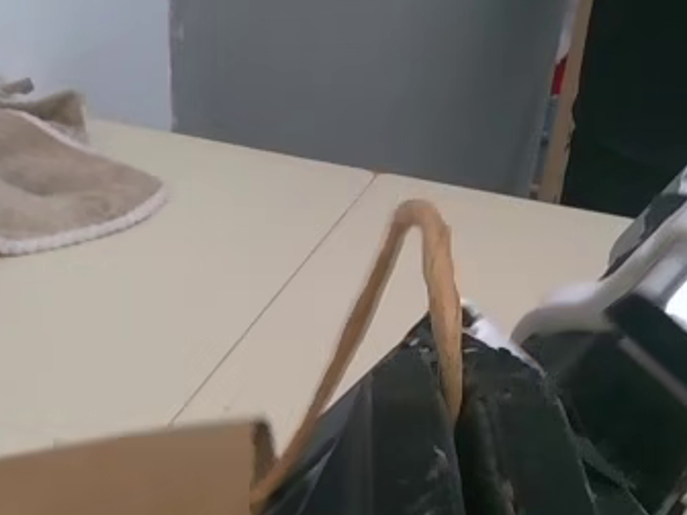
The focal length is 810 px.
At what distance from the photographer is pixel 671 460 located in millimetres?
172

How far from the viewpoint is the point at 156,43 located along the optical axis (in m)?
1.121

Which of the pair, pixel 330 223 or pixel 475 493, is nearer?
pixel 475 493

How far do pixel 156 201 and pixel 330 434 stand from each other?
0.643 meters

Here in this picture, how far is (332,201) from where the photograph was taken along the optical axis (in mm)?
732

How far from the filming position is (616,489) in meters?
0.067

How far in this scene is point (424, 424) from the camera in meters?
0.068

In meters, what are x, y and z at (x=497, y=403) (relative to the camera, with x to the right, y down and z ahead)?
(0.014, 0.013, 0.071)

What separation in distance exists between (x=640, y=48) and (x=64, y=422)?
30.13 inches

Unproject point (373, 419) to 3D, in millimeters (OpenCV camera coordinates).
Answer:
(3, 14, 69)

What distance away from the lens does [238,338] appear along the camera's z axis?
52.0 centimetres

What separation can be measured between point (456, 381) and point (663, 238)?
0.118 m

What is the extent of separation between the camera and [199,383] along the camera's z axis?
47.4 centimetres

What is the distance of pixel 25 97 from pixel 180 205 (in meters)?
0.220

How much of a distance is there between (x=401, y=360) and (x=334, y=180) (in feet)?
2.322

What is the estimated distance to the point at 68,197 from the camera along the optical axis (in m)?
0.664

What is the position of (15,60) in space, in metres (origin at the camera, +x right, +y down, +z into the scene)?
(-0.338, -0.204, 0.865)

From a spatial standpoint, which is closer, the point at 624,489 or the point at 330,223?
the point at 624,489

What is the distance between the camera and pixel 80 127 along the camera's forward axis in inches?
32.53
